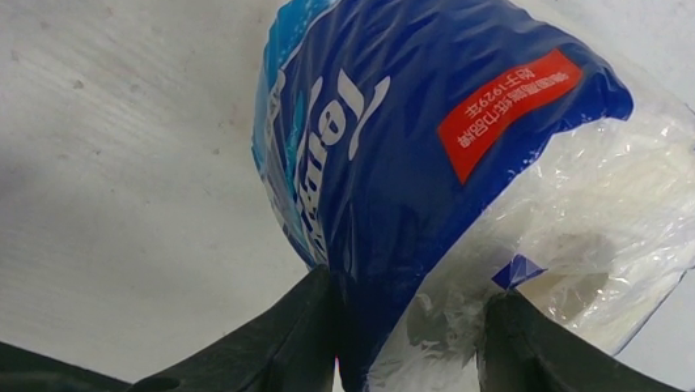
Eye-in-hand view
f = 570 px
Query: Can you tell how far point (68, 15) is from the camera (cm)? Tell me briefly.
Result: About 19.9cm.
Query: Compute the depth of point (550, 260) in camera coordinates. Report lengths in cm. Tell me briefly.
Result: Around 11.9cm.
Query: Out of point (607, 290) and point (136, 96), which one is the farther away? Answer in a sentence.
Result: Point (136, 96) is further away.
